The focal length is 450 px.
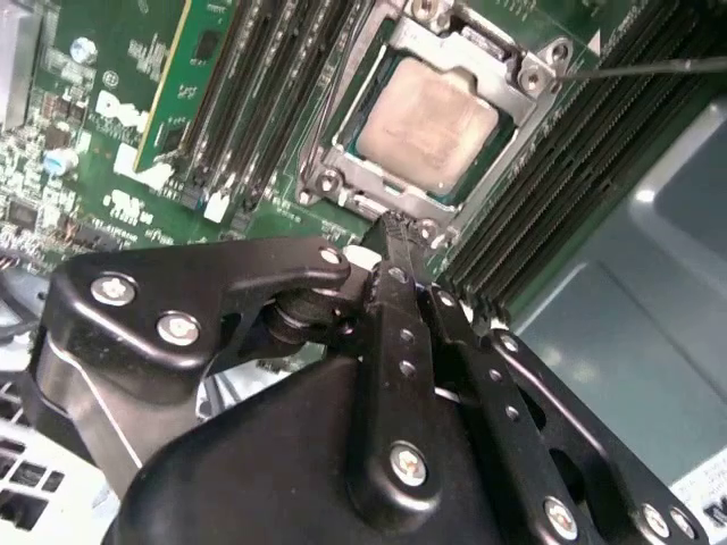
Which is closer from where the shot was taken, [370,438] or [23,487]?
[370,438]

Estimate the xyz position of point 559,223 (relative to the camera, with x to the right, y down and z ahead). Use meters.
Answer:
(0.086, -0.021, 0.196)

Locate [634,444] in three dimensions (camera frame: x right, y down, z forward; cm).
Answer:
(8.8, 5.6, 14.4)

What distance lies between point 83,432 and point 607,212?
0.202m

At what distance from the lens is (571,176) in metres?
0.184

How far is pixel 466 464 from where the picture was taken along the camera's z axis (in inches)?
3.00

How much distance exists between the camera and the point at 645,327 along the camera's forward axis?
15.8cm

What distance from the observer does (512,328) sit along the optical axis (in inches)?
8.68

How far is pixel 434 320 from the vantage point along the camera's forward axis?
11.4 centimetres

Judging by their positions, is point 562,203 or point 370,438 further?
point 562,203

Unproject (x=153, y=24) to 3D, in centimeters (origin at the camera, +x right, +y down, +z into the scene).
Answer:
(-7.2, -8.5, 15.4)

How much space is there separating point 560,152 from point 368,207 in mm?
80

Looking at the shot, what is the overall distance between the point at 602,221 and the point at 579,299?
0.036m

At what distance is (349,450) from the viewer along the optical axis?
66 mm

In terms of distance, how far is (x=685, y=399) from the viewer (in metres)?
0.136

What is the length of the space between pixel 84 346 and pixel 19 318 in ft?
0.604

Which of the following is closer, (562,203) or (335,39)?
(335,39)

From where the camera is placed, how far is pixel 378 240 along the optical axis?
149 mm

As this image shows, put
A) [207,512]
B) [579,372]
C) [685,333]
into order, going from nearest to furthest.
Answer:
[207,512] → [685,333] → [579,372]

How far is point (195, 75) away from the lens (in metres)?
0.147

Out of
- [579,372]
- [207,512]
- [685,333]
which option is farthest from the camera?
[579,372]

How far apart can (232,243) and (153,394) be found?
0.040m

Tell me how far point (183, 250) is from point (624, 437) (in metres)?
0.149
